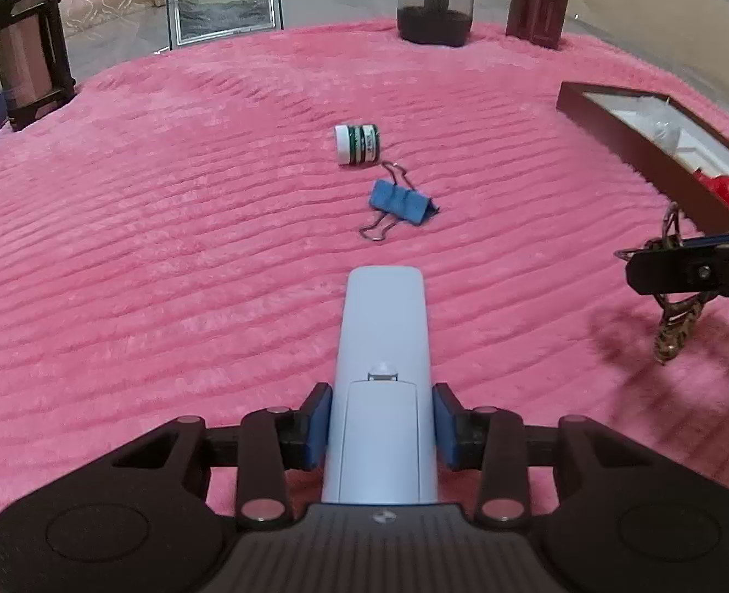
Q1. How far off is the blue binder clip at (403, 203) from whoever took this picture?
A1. Roughly 10.1 inches.

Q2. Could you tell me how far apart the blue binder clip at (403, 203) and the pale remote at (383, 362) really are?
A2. They're about 5.3 inches apart.

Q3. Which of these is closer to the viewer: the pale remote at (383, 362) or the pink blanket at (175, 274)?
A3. It's the pale remote.

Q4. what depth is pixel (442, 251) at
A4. 9.5 inches or so.

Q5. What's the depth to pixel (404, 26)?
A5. The depth is 22.2 inches.

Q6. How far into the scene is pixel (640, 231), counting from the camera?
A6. Around 9.7 inches.

